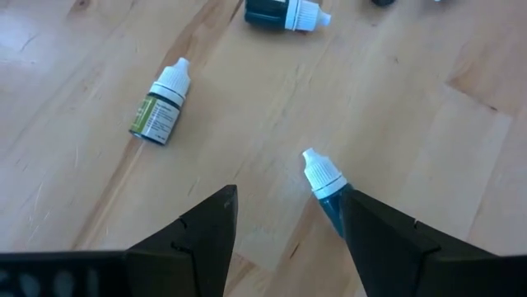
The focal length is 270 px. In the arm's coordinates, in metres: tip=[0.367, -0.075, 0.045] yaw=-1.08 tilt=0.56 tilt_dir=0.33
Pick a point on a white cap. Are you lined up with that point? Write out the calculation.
White cap: pixel (324, 178)
Where the gripper would land: (278, 199)
Error right in the image ≈ 0.021 m
Error up in the image ≈ 0.010 m
Image right, in the arm's axes = (cos(yaw), sin(yaw)) = (cos(-1.08), sin(-1.08)) = (0.471, -0.882)
Image up, in the arm's axes = (-sin(yaw), cos(yaw)) = (0.882, 0.471)
Move = error right * image right + error up * image up = 0.021 * (0.471, -0.882) + 0.010 * (0.882, 0.471) = (0.019, -0.014) m
Goal = tip + move = (0.367, -0.075) + (0.019, -0.014) = (0.386, -0.089) m
Distance to move = sqrt(0.019^2 + (-0.014)^2) = 0.024 m
Lined up (within 0.02 m)? 0.024 >= 0.02, so no
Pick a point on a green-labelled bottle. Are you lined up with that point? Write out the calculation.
Green-labelled bottle: pixel (159, 110)
Where the gripper would land: (278, 199)
Error right in the image ≈ -0.062 m
Error up in the image ≈ 0.043 m
Image right, in the arm's axes = (cos(yaw), sin(yaw)) = (cos(-1.08), sin(-1.08)) = (0.471, -0.882)
Image up, in the arm's axes = (-sin(yaw), cos(yaw)) = (0.882, 0.471)
Move = error right * image right + error up * image up = -0.062 * (0.471, -0.882) + 0.043 * (0.882, 0.471) = (0.009, 0.075) m
Goal = tip + move = (0.367, -0.075) + (0.009, 0.075) = (0.376, 0.000) m
Distance to move = sqrt(0.009^2 + 0.075^2) = 0.076 m
Lined up (within 0.02 m)? 0.076 >= 0.02, so no
